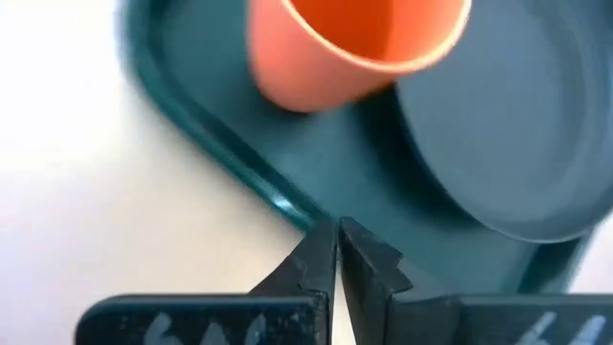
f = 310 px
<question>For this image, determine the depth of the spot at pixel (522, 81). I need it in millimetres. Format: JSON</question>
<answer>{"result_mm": 247}</answer>
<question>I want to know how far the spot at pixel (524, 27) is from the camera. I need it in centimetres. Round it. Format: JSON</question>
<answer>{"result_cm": 25}</answer>
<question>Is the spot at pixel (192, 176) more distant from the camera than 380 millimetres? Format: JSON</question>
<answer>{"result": false}</answer>
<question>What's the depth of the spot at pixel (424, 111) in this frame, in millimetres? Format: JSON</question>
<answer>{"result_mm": 208}</answer>
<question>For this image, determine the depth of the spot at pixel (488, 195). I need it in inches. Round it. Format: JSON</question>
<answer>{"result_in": 9}</answer>
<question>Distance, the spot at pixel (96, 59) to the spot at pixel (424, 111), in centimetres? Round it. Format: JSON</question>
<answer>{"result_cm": 19}</answer>
